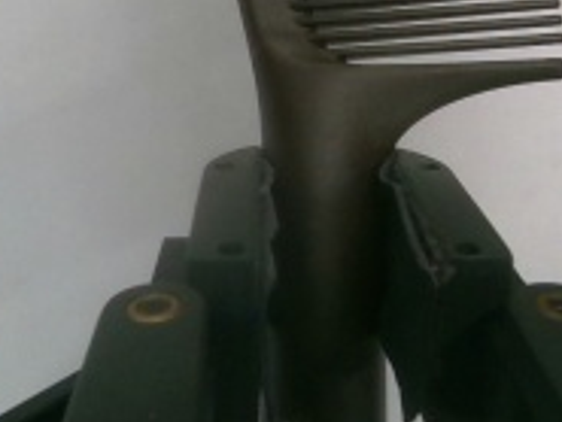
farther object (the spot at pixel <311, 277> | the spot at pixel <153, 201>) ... The spot at pixel <153, 201>
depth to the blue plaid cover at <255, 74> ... Blue plaid cover not visible
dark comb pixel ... <329, 195>
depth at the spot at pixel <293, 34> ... 8.1 cm
